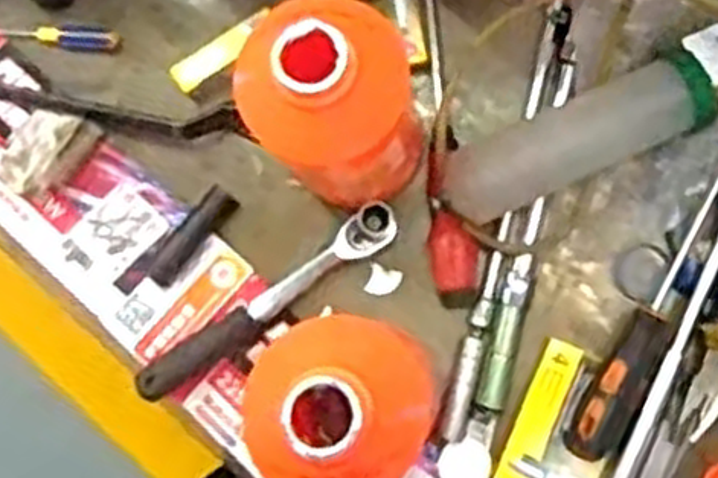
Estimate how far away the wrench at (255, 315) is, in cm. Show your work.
Edge pixels: (141, 396), (393, 214)
Real size across the line of sight ≈ 21.6 cm
Size in pixels = √((393 - 141)² + (396 - 214)²) = 311 px
Focal length ≈ 1050 px
Distance = focal length · real size / size in pixels = 1050 · 21.6 / 311 = 72.9 cm
